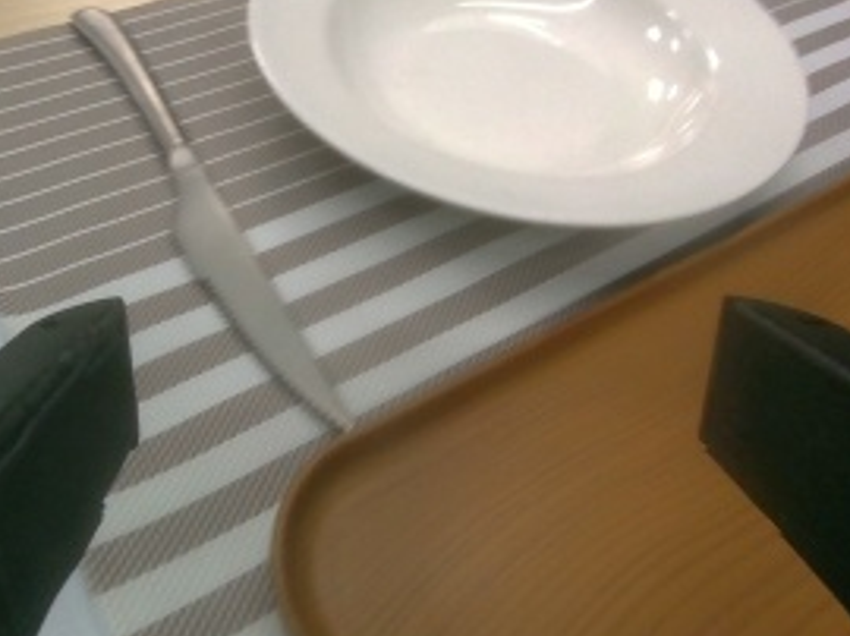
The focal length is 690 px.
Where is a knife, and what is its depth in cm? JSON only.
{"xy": [225, 244], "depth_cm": 22.7}
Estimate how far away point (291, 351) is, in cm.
20.4
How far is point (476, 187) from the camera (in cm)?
21.2
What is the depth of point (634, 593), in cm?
16.7
